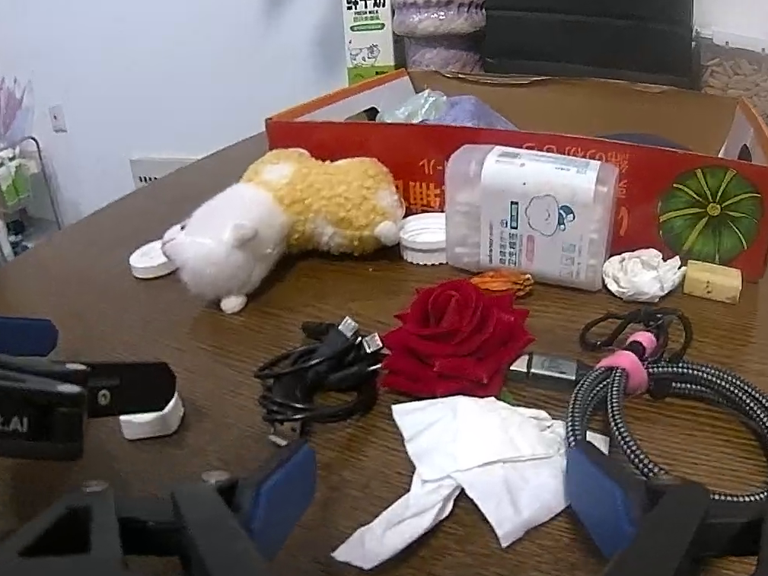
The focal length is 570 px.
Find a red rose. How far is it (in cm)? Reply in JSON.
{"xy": [457, 342], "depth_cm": 21.1}
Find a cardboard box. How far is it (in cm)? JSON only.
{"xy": [706, 198], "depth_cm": 27.8}
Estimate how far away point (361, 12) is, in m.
0.720
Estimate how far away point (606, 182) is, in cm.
26.0
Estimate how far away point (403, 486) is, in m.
0.189
